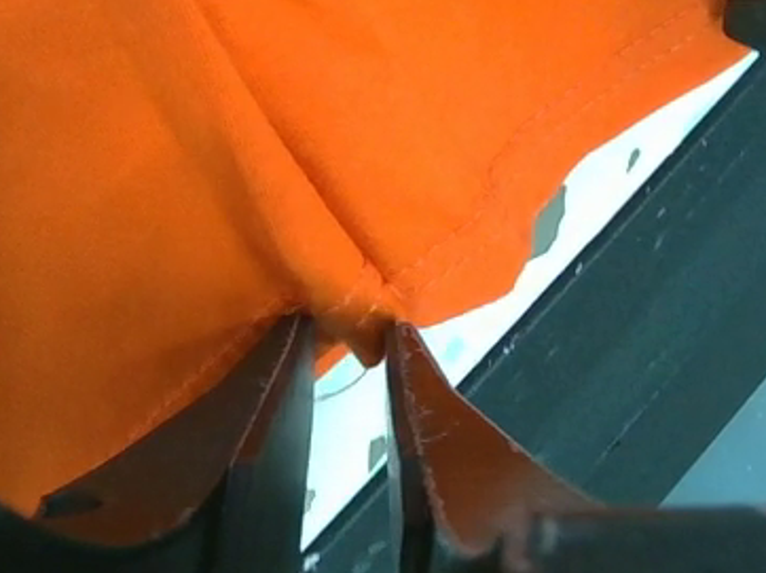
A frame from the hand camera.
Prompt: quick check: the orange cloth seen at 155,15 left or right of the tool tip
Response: Left

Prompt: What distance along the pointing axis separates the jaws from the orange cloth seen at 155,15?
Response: 1.0 centimeters

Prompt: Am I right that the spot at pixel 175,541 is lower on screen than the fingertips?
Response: Yes

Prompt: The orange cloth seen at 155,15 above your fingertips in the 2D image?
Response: Yes

